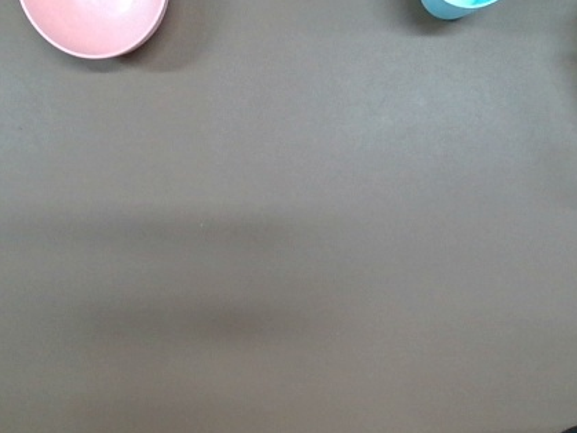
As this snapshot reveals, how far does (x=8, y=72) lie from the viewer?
54.0 centimetres

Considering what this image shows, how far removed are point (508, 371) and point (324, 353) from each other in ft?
0.633

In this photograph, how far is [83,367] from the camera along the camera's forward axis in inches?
22.56

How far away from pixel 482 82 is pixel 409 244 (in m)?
0.167

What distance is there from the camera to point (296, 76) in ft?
1.711

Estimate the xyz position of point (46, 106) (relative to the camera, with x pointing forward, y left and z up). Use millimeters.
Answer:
(542, 243, 109)

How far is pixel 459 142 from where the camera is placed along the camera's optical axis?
1.700 feet

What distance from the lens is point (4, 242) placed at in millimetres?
562

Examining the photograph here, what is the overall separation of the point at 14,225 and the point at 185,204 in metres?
0.186

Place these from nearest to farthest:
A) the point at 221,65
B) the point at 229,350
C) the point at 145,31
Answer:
the point at 145,31, the point at 221,65, the point at 229,350

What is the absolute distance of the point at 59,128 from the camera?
54.4 cm

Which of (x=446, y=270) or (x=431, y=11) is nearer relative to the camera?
(x=431, y=11)

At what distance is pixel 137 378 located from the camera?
57.0cm

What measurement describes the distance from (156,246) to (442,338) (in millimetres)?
311

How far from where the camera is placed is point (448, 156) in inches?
20.49

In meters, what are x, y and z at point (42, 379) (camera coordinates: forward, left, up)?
(0.578, 0.276, -0.182)

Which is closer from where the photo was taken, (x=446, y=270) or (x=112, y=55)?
(x=112, y=55)

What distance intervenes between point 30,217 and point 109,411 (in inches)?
8.99

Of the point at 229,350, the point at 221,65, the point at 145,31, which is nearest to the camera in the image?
the point at 145,31

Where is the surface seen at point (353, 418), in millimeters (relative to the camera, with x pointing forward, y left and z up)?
(559, -70, -218)

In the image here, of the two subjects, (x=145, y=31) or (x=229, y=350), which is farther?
(x=229, y=350)

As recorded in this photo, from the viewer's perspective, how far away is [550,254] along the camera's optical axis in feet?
1.720
